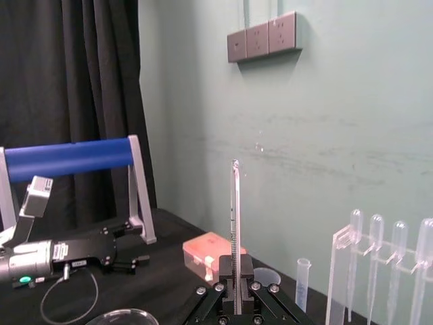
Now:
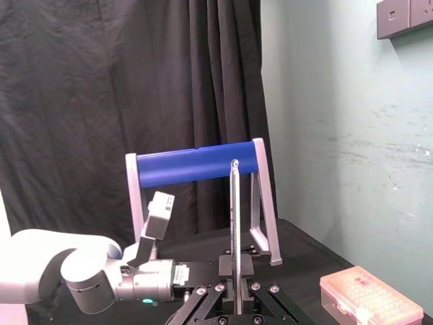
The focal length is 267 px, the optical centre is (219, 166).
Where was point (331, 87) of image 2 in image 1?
[199, 95]
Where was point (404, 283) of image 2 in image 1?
[252, 248]
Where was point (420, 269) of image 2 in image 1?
[261, 235]
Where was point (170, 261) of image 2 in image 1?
[49, 241]
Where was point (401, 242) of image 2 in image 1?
[250, 217]
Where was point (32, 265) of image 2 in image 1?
out of view
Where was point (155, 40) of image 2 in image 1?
[20, 26]
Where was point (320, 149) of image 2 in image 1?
[192, 147]
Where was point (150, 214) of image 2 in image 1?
[29, 195]
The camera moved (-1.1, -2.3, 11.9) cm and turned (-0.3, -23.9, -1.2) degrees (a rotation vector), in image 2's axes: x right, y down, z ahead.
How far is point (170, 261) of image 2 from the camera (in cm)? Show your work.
Match in image 1: (49, 241)
Lens distortion: small
Corrected for the turn = (49, 241) rotated by (0.3, 23.9, 1.2) degrees = (178, 227)
Disparity in y = 227 - 261 = -34 px
Pixels from centre = 227 - 166 = 61 px
Depth = (focal length * move down - pixels from centre * move ahead) / disparity = (267 * (-2.3) - 61 * 11.9) / (-34) = (-614.1 - 725.9) / (-34) = -1340 / (-34) = 39.4 cm
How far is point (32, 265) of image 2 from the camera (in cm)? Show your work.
Match in image 1: out of view, so can't triangulate
Estimated depth ~ 35.4 cm
